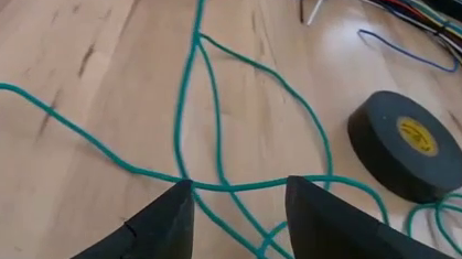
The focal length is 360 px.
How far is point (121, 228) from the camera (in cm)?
7.1
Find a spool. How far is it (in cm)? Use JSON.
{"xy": [405, 146], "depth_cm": 21.4}
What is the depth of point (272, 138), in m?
0.202
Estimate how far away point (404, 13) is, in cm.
40.1
